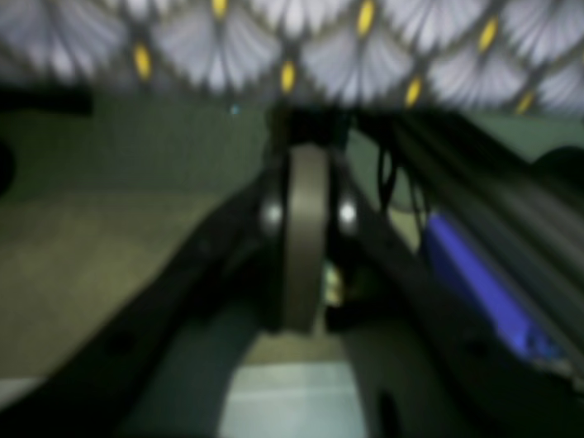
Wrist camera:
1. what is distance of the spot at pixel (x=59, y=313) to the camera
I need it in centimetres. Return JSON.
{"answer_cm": 117.0}
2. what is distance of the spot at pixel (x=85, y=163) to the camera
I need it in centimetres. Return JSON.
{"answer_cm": 101.7}
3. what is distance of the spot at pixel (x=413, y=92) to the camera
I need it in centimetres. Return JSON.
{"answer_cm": 13.4}
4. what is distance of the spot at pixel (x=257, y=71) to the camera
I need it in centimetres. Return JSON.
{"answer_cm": 12.4}
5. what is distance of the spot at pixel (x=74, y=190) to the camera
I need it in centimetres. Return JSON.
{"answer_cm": 104.1}
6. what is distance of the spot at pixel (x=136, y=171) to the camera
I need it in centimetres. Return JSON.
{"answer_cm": 103.8}
